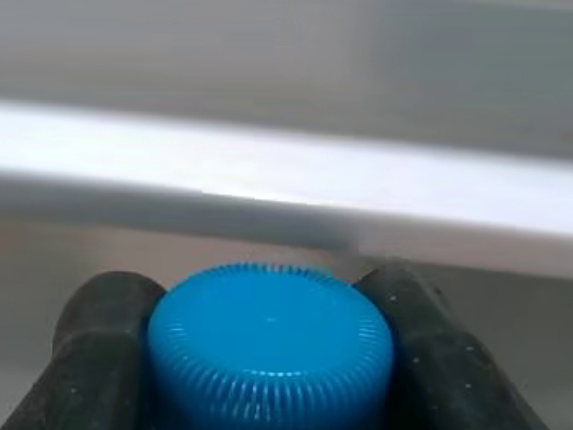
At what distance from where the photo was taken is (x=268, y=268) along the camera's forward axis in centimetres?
9.1

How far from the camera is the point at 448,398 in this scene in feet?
0.222

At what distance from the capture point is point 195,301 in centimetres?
8.2

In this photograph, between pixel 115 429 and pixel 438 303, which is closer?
pixel 115 429

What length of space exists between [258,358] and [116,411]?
0.017 metres

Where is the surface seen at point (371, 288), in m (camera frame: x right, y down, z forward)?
(0.011, 0.010, 0.093)

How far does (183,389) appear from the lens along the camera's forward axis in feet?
0.233

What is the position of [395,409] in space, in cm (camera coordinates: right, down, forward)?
(1.2, 2.2, 7.5)

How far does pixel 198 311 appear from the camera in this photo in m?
0.080

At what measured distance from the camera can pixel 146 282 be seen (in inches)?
3.52

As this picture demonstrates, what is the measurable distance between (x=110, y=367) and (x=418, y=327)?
0.036 metres

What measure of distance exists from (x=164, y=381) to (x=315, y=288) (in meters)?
0.025

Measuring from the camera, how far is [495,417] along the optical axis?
0.065m

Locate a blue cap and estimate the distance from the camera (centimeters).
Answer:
(268, 375), 7.0 centimeters

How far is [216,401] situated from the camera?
0.069 m
